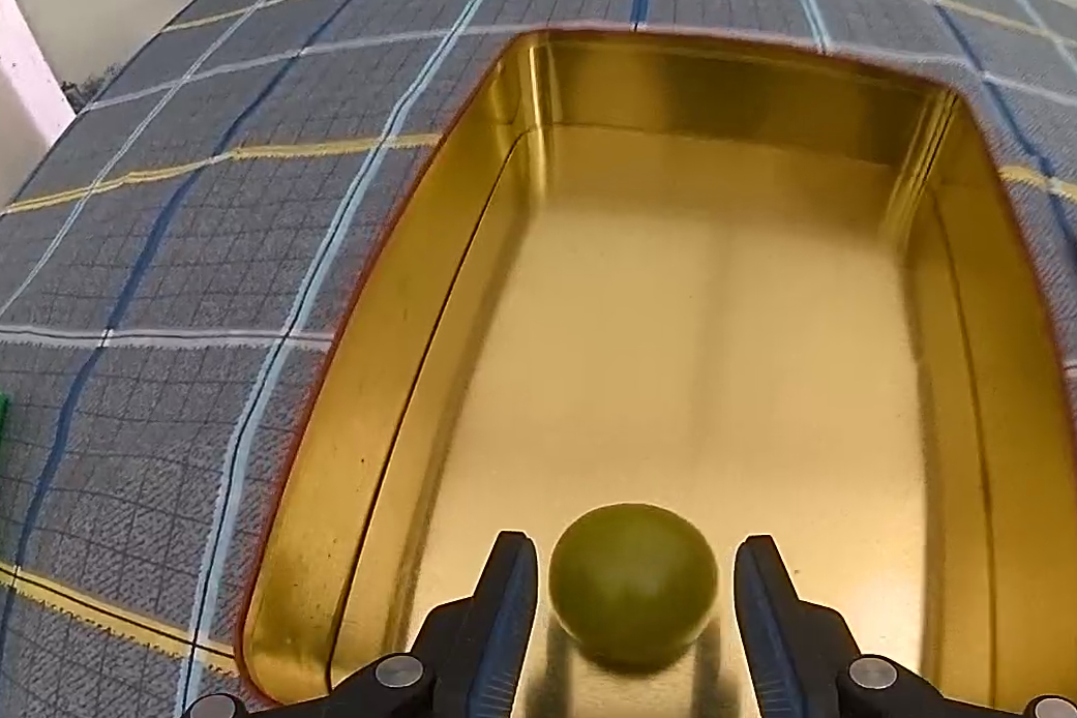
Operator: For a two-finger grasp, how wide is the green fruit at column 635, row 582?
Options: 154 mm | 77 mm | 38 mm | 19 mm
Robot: 38 mm
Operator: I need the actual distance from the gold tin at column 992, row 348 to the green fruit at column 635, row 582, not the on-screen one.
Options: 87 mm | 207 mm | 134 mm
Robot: 134 mm
